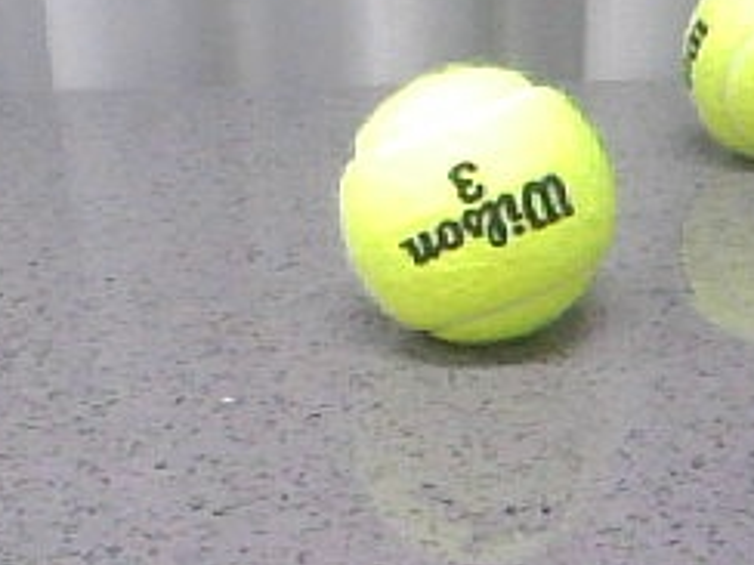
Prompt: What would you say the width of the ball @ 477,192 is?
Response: 0.066 m

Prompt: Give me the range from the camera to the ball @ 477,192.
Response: 0.355 m

